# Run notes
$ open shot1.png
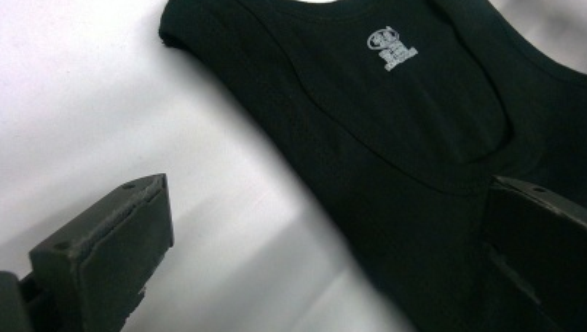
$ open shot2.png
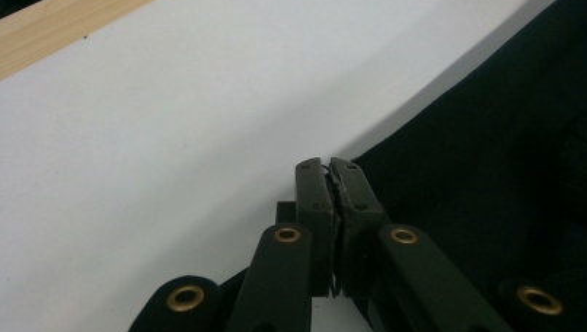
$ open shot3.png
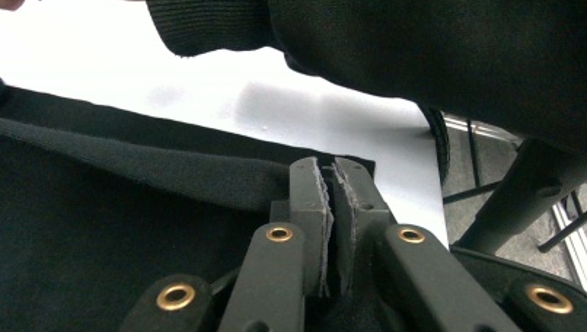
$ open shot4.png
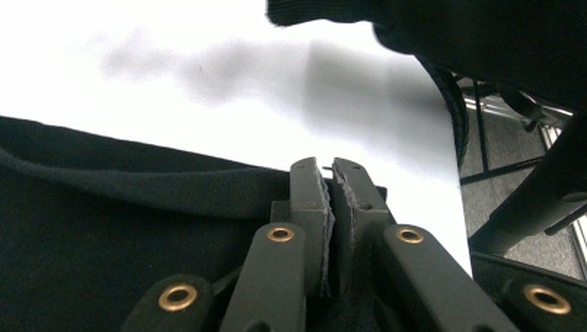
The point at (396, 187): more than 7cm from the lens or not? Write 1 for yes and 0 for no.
1
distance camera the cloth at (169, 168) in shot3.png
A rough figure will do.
16cm
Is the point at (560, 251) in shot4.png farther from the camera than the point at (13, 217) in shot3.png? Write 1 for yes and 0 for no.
1
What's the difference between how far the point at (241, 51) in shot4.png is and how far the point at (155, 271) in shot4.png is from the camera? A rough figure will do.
8cm
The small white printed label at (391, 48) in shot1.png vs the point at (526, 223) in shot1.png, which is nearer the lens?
the point at (526, 223) in shot1.png
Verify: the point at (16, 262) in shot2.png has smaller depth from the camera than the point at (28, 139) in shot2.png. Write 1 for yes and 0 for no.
1
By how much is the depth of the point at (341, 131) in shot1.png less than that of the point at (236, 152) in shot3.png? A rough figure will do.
5cm
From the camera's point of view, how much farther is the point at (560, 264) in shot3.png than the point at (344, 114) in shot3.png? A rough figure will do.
69cm
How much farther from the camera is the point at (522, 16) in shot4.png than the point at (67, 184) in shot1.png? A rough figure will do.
2cm
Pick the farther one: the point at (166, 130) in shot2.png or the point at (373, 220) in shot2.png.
the point at (166, 130) in shot2.png
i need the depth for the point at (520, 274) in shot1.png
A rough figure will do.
8cm
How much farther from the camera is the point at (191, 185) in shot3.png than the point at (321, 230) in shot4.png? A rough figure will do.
7cm
